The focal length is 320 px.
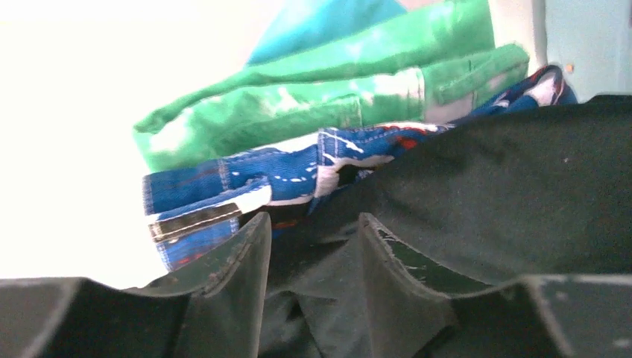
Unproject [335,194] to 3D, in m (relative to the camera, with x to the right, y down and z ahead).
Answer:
(0.011, 0.008, 0.186)

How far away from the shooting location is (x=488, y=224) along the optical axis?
0.541 ft

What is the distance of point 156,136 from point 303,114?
0.079 meters

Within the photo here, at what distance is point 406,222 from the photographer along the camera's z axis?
0.536 ft

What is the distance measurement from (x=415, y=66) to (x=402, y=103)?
2.4 cm

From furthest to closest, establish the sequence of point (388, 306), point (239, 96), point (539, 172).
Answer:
point (239, 96) > point (539, 172) > point (388, 306)

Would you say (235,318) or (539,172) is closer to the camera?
(235,318)

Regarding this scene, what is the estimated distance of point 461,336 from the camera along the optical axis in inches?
1.75

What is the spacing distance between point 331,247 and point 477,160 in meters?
0.084

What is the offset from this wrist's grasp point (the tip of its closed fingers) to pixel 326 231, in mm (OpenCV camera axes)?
(6, 8, 10)

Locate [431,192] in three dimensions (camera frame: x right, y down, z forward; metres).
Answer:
(0.057, 0.006, 0.159)

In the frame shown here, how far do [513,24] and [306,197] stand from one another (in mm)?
298

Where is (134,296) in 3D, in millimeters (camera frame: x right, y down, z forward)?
(-23, 15, 40)

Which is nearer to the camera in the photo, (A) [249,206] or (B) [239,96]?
(A) [249,206]

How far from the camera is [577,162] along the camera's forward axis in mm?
151

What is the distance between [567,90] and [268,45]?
16.9 cm

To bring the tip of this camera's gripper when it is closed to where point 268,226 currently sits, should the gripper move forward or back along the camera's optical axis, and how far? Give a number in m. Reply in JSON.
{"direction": "back", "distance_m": 0.022}

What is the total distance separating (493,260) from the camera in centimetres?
17.1

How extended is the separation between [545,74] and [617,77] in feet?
0.494

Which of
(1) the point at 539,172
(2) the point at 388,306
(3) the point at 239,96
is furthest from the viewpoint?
(3) the point at 239,96

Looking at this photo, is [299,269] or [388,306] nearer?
[388,306]

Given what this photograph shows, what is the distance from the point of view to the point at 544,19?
12.32 inches

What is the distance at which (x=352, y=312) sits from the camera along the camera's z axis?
0.188 meters

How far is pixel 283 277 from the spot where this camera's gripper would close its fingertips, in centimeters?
3.8

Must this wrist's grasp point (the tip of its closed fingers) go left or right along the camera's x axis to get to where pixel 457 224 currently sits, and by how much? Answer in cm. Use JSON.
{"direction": "right", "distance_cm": 7.4}

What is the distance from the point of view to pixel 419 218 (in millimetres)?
163

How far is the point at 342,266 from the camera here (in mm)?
168
